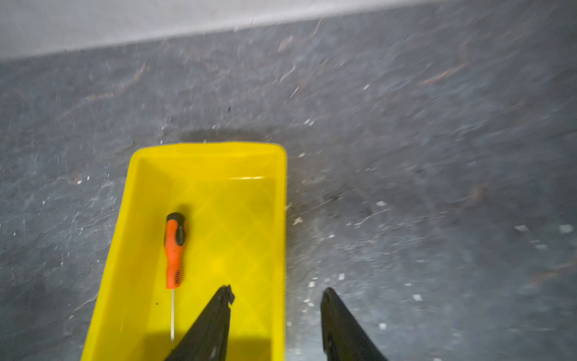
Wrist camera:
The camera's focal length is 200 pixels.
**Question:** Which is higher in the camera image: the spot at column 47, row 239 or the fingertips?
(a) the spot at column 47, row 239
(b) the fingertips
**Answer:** a

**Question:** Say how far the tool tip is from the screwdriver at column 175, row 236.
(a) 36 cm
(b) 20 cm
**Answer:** b

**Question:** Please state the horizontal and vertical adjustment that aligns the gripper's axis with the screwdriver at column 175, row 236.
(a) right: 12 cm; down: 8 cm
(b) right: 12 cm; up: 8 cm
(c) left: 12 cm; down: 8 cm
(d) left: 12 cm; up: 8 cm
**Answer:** c

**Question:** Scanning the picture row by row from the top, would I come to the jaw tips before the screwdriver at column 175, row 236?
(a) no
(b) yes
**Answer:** a

